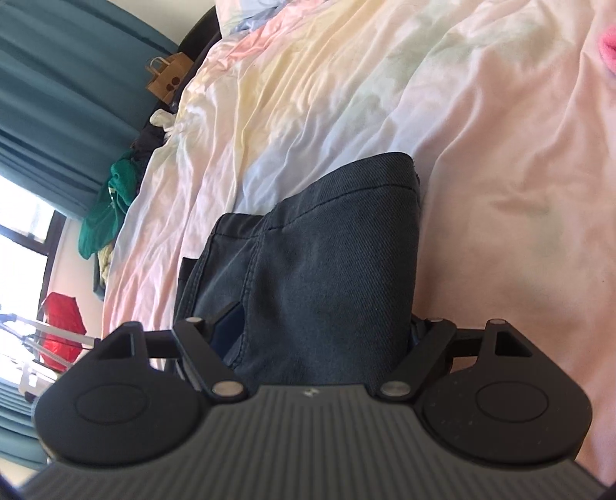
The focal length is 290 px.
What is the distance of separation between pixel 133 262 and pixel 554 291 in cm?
60.2

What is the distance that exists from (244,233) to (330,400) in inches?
7.07

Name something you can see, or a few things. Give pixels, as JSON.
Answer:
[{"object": "folded trousers", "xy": [327, 269]}]

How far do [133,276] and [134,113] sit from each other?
4.733 feet

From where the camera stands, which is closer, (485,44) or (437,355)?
(437,355)

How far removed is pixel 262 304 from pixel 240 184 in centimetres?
20.2

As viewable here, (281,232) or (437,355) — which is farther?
(281,232)

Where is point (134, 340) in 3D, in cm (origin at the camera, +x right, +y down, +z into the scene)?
(-5.5, 3.1, 7.1)

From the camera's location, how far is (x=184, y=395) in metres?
0.051

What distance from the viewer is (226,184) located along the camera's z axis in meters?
0.357

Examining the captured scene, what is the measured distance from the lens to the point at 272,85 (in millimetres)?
378

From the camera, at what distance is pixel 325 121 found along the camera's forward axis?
0.904 ft

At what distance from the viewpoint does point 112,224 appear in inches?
46.79

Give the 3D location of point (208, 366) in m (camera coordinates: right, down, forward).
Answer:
(-0.027, 0.033, 0.065)

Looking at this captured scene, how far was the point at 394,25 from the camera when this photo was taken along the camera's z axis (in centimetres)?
24.3

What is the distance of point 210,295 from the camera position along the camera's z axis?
0.219m

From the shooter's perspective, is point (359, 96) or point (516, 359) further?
point (359, 96)

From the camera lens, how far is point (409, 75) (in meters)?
0.217
